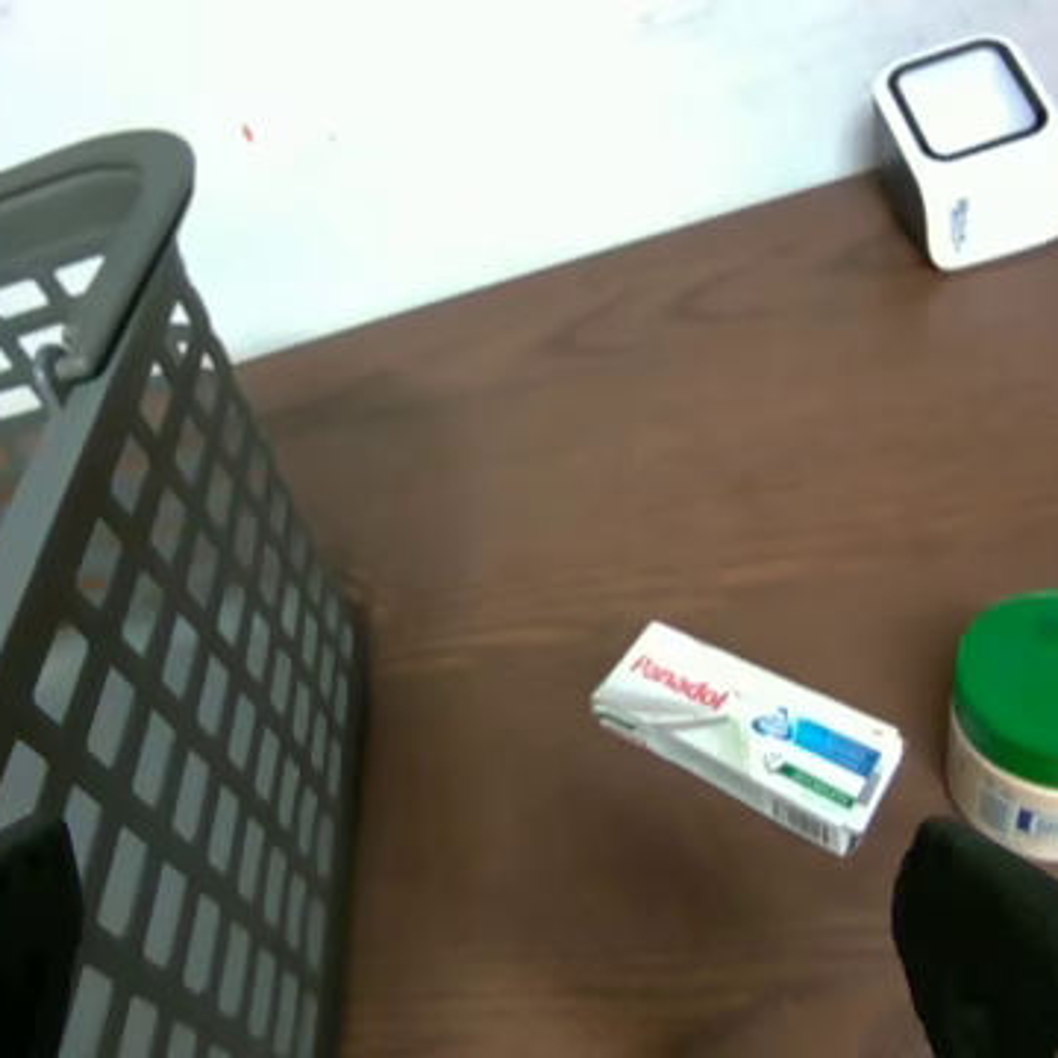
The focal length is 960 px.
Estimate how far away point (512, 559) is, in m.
0.533
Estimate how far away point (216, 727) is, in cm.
30.9
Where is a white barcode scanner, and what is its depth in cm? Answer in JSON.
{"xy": [983, 157], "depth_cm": 54.0}
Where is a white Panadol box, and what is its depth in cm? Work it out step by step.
Location: (797, 753)
Edges: (620, 667), (880, 798)
Size in pixels = sqrt((880 - 620)^2 + (798 - 667)^2) = 291 px
Physical size: about 11.9 cm
Distance from the camera = focal length * physical size / size in pixels = 960 * 11.9 / 291 = 39.3 cm
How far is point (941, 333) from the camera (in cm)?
54.7
